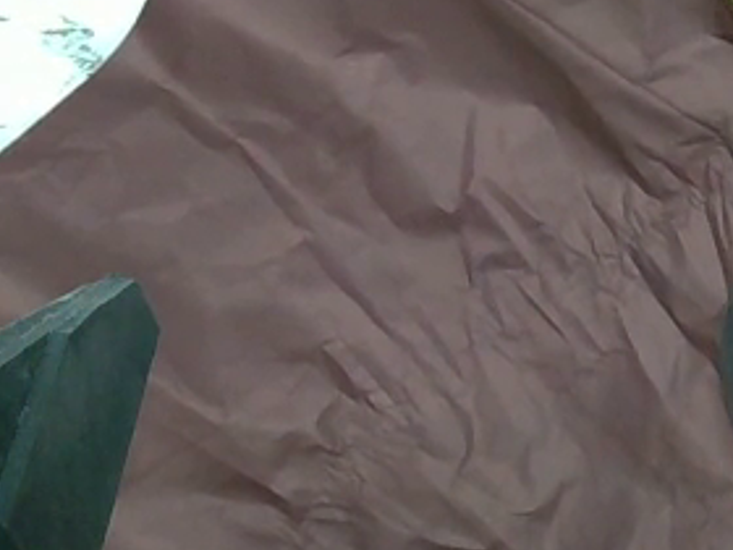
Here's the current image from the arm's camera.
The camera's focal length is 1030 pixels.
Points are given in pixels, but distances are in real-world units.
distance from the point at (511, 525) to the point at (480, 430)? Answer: Close to 3.0 centimetres.
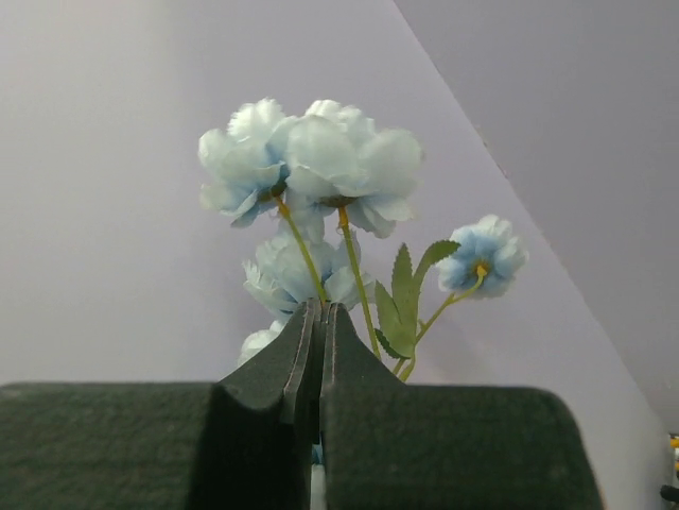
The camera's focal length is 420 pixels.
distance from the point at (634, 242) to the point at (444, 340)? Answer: Close to 30.3 centimetres.
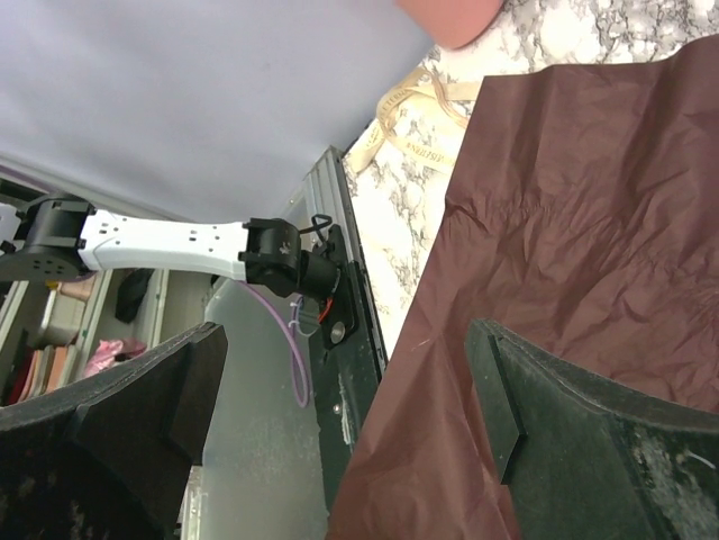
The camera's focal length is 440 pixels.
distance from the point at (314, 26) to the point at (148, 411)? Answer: Close to 68.7 centimetres.
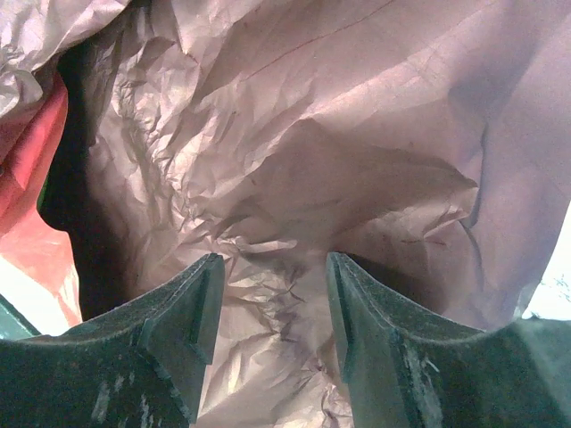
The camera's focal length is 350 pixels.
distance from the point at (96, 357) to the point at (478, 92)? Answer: Close to 11.4 centimetres.
